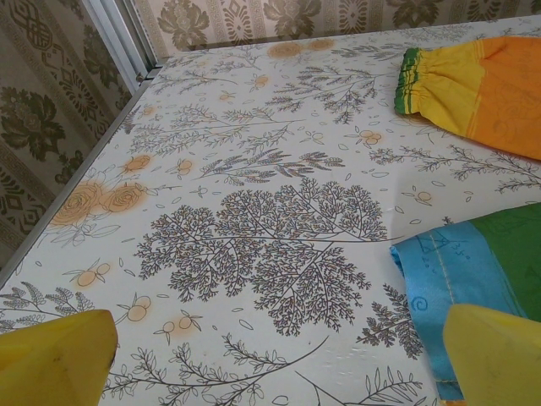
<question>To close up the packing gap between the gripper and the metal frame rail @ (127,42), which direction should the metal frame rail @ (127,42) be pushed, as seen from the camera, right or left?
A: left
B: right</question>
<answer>B</answer>
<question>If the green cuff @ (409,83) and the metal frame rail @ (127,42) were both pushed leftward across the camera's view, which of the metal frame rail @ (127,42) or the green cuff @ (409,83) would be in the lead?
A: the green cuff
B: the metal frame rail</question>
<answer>B</answer>
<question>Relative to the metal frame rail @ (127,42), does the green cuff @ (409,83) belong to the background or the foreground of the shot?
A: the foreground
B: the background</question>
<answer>A</answer>
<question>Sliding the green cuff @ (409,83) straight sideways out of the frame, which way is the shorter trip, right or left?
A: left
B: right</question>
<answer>B</answer>
